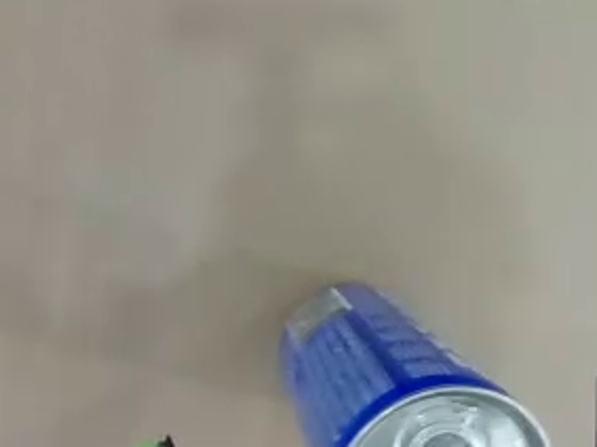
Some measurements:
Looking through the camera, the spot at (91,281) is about 27.8 centimeters away.
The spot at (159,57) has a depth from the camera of 27.2 centimeters.
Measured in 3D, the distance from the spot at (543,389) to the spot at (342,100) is 14.6 centimeters.
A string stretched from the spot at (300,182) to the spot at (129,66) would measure 7.6 centimeters.
